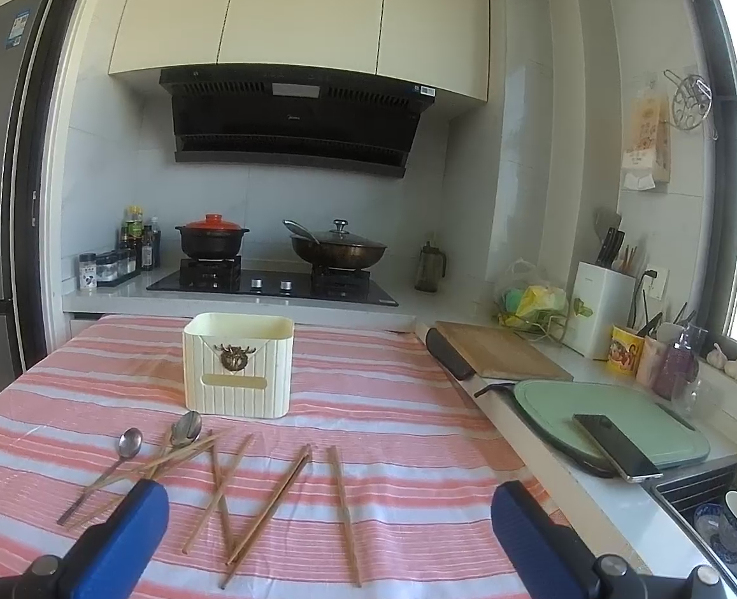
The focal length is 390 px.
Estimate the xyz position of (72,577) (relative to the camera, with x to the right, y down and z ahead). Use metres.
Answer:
(-0.060, 0.055, 0.047)

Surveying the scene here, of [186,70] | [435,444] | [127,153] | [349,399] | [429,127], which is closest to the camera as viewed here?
[435,444]

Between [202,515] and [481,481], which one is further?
[481,481]

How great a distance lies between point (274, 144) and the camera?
134.9 cm

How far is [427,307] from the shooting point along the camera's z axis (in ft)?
3.976

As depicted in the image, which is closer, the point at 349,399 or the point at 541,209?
the point at 349,399

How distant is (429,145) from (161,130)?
110.1cm

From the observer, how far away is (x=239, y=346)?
1.688 ft

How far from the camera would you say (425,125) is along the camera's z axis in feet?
5.041

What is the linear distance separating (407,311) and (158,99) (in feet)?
4.317

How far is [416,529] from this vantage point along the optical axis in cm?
36.3

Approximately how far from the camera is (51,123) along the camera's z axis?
2.326 ft

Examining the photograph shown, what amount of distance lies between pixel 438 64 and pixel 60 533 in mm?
1451

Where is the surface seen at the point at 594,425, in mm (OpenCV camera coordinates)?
(332, 165, 476)

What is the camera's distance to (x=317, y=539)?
33.0cm

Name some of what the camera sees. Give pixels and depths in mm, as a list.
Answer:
- green board (648,429): 509 mm
- phone (616,446): 425 mm

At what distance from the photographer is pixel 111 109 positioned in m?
1.023

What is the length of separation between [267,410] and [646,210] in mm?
1094
